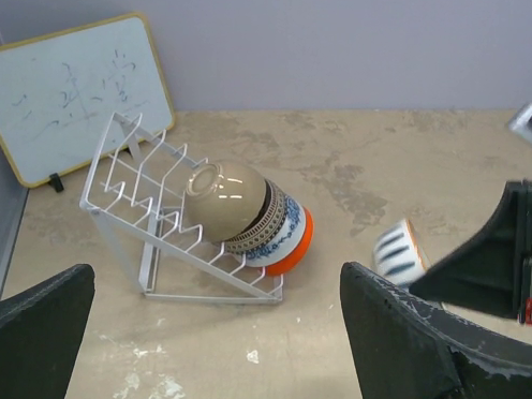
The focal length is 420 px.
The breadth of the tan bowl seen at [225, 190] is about 96 millimeters.
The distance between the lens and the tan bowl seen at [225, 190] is 503 millimeters.
